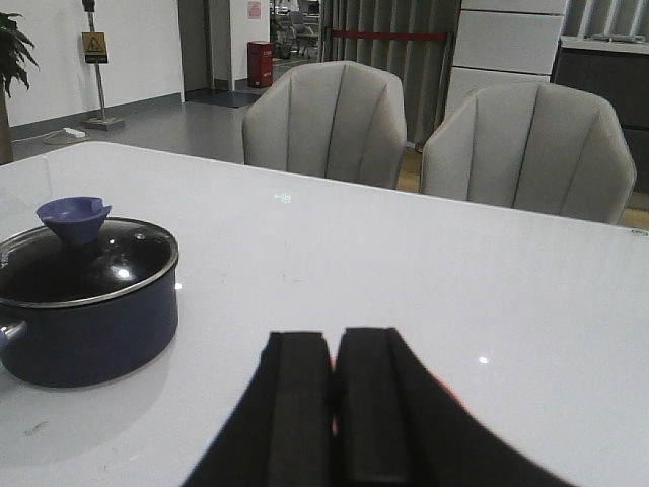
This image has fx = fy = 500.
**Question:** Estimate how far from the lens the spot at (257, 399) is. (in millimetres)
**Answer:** around 85 mm

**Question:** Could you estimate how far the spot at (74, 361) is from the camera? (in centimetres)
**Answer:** around 42.0 cm

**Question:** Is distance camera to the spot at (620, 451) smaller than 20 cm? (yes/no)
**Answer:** no

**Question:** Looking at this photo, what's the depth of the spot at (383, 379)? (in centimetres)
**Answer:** around 9.5 cm

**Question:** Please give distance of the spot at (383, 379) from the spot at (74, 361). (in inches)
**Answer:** around 15.7 in

